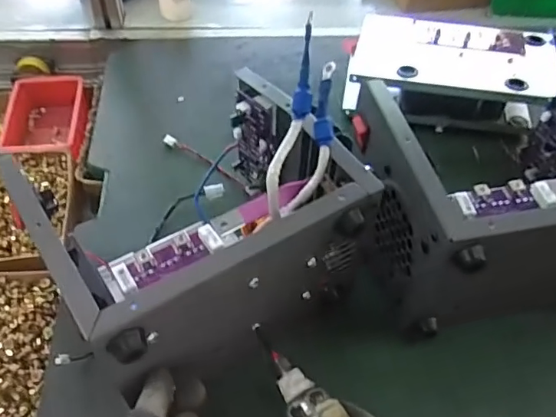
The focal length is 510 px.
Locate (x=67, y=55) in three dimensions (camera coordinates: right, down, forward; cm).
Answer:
(-31.8, -22.7, 76.3)

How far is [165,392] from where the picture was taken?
13.84 inches

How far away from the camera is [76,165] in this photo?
622 mm

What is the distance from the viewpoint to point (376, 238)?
1.583 ft

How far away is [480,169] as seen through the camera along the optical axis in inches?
25.42

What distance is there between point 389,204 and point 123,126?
35.8 centimetres

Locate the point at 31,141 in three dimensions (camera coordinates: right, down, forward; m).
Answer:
(-0.355, -0.094, 0.716)

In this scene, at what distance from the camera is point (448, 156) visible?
0.662 meters

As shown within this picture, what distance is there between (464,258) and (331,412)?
14.4cm

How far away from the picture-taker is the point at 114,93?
673 millimetres

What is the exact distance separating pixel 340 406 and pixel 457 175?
0.398 metres

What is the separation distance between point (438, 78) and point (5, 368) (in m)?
0.547

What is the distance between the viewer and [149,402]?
1.135 feet

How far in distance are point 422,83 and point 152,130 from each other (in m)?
0.323

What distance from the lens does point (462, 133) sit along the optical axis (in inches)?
25.26

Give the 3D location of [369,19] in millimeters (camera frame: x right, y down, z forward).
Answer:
(115, -241, 677)

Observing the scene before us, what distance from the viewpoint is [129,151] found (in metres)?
0.597
